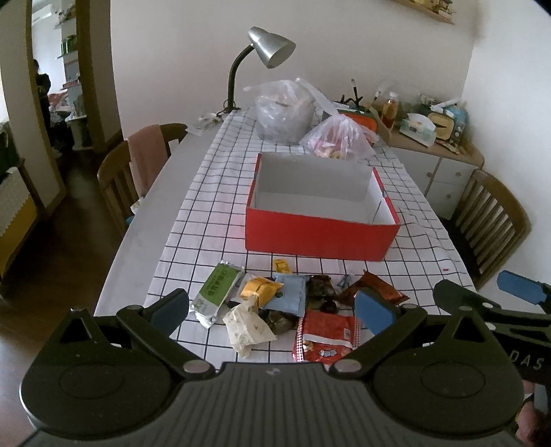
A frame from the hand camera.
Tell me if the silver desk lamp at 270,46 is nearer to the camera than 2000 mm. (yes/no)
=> yes
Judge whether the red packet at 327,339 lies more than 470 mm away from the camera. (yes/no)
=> no
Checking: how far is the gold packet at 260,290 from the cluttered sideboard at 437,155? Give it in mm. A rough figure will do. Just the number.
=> 1027
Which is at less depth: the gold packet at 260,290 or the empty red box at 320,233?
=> gold packet
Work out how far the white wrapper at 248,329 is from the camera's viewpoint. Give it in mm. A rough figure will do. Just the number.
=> 338
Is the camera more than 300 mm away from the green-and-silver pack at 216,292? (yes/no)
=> yes
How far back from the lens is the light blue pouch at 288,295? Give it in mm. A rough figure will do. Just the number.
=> 385
